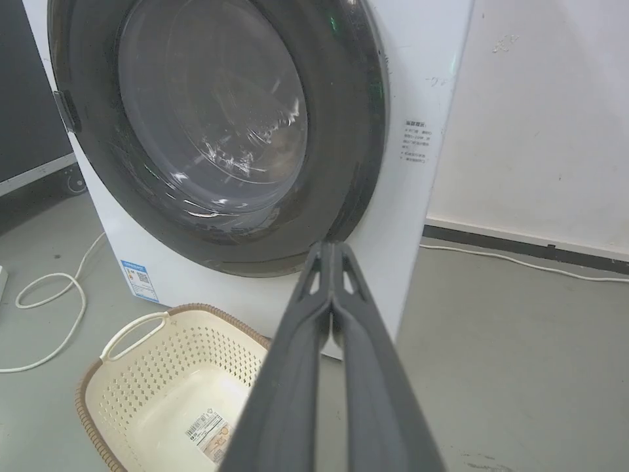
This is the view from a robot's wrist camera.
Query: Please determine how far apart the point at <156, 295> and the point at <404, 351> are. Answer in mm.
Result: Roughly 568 mm in a straight line.
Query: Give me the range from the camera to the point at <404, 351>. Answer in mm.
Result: Its depth is about 684 mm.
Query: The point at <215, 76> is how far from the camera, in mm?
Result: That's 444 mm.
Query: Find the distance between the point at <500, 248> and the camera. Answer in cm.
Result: It's roughly 94.5 cm from the lens.
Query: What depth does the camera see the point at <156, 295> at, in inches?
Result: 29.0 in.
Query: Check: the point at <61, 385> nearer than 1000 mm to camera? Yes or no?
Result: yes
